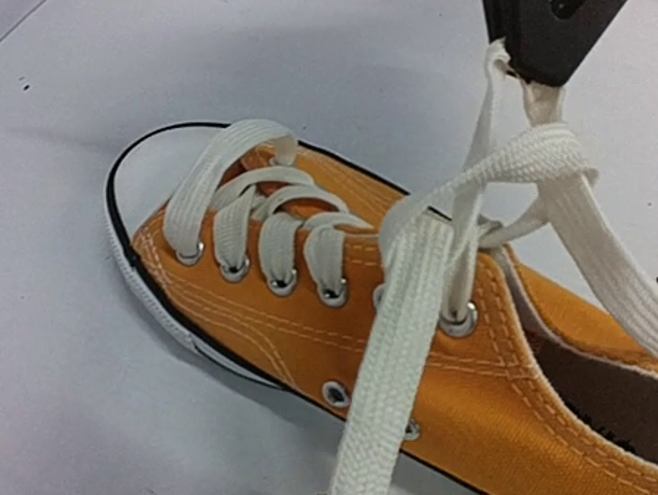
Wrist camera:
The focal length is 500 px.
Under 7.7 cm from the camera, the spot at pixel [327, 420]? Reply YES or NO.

NO

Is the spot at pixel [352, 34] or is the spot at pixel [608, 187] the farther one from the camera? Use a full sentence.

Of the spot at pixel [352, 34] and the spot at pixel [608, 187], the camera is farther from the spot at pixel [352, 34].

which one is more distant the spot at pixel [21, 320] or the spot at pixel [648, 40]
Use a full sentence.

Of the spot at pixel [21, 320] and the spot at pixel [648, 40], the one with the larger depth is the spot at pixel [648, 40].

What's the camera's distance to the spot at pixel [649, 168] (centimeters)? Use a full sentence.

The depth of the spot at pixel [649, 168] is 19.4 cm.

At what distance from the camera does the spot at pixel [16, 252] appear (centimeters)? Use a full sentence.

The spot at pixel [16, 252] appears at a camera distance of 22.3 cm.

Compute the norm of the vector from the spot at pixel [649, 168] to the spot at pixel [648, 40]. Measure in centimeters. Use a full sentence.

From the spot at pixel [649, 168] to the spot at pixel [648, 40] it is 11.5 cm.

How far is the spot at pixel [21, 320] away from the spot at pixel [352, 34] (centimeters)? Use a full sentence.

Measured in 3D, the distance from the spot at pixel [21, 320] to the spot at pixel [352, 34] is 23.3 cm.

